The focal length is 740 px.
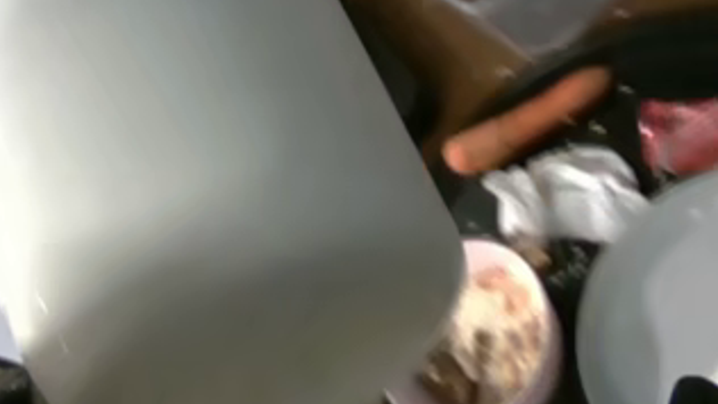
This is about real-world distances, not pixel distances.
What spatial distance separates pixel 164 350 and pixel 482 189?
477 mm

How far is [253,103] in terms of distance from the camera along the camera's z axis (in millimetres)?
97

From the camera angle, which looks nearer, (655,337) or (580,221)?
(655,337)

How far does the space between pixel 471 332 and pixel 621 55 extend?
22.3cm

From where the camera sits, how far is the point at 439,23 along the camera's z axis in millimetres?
675

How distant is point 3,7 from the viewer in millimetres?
99

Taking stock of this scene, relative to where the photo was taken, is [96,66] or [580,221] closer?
[96,66]

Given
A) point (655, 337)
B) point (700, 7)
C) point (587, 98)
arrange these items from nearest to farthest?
point (655, 337), point (700, 7), point (587, 98)

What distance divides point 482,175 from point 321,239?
1.537 ft

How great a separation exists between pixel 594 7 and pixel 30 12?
1.733ft

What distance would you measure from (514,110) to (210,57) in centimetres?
48.8

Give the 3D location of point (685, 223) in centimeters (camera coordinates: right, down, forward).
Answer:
(19.5, 1.2, 44.6)

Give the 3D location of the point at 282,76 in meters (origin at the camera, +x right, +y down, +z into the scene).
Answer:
(-0.011, -0.018, 0.102)

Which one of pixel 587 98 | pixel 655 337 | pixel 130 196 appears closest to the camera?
pixel 130 196

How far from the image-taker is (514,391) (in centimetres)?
46.0

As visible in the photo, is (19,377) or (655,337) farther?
(655,337)

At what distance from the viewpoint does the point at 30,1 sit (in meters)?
0.099

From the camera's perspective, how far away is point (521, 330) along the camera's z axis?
18.39 inches

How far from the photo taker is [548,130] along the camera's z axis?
535mm

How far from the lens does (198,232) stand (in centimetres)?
9.1

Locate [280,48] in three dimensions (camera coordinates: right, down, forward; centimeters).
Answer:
(-1.1, -2.2, 10.5)

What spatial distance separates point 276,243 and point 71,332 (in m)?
0.028

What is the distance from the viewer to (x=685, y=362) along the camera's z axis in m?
0.415
